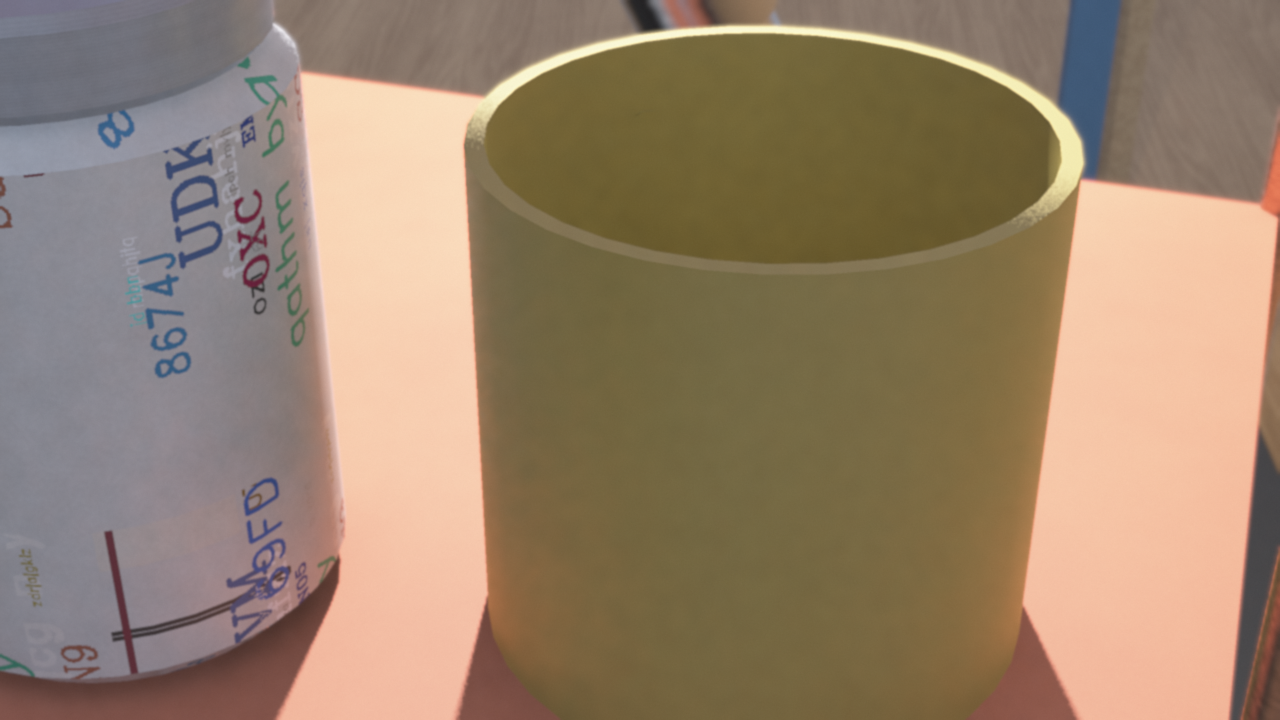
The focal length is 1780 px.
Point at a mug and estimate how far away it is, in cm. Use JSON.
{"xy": [759, 402], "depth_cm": 23.6}
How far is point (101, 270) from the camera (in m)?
0.247
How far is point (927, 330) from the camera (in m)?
0.235
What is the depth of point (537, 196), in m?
0.295
